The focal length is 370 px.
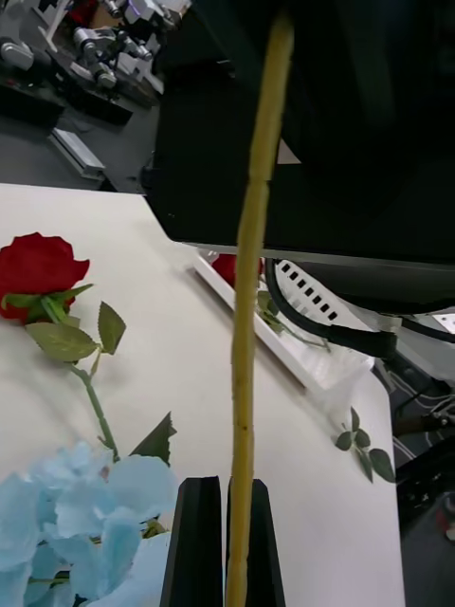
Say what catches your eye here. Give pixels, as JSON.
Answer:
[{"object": "thin stem", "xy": [248, 285]}]

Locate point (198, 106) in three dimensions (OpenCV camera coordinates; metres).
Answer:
(-0.007, -0.048, 0.091)

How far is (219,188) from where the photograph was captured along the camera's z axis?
8.9 centimetres

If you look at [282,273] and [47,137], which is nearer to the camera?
[282,273]

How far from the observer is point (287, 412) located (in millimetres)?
558

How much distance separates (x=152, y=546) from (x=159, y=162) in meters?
0.157

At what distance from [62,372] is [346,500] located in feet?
1.333

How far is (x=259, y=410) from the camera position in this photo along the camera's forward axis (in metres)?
0.511

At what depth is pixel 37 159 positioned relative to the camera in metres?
2.232

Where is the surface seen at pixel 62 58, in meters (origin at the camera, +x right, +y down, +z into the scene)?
(-1.566, -2.355, 3.522)

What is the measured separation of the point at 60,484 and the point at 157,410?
206mm

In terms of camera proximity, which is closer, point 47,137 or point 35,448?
point 35,448

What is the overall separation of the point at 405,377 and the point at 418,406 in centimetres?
31.2

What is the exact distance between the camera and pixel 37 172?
7.018ft

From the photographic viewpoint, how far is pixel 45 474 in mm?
191

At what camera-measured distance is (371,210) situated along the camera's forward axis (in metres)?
0.076

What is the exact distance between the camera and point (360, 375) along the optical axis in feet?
1.972

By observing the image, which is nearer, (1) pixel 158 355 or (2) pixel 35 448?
(2) pixel 35 448
